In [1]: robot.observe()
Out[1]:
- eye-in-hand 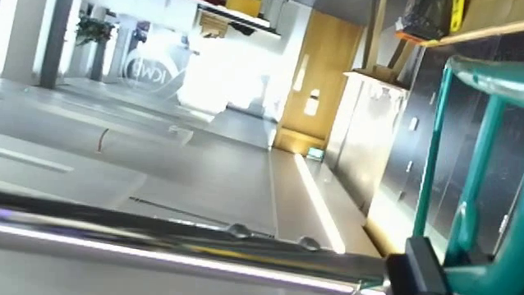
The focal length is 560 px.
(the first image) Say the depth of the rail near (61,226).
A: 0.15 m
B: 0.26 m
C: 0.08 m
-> B
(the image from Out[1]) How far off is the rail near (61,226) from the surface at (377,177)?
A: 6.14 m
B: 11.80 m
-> A
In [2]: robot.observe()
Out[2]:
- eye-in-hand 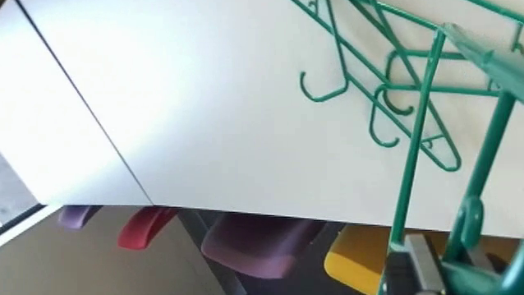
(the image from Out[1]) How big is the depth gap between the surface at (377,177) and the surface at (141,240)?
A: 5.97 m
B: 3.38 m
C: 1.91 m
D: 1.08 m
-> A
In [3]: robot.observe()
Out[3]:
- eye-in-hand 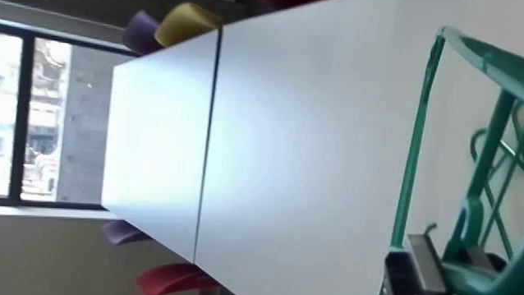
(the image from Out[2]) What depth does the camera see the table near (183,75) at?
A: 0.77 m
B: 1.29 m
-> B
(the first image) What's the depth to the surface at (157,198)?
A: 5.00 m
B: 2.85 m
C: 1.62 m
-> A
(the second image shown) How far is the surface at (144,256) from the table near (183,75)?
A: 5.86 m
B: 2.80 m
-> B
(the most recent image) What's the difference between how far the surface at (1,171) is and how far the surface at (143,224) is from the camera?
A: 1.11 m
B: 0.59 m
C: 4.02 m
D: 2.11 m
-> A
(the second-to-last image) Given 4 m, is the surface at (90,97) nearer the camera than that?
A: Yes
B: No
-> A
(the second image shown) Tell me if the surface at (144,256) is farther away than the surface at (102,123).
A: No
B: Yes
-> B
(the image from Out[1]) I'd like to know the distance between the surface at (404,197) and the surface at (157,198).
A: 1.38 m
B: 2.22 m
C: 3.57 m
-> B
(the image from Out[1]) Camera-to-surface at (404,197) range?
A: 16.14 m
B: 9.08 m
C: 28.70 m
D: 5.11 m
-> D
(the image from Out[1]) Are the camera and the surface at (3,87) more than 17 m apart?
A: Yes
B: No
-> B
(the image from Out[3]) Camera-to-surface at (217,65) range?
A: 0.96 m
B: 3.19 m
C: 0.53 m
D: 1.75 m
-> D
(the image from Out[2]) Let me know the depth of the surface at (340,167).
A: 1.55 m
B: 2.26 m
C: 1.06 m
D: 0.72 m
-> C
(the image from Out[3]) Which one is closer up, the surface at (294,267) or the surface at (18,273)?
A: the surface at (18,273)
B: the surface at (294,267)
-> B
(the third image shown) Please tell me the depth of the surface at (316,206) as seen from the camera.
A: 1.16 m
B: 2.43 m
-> A
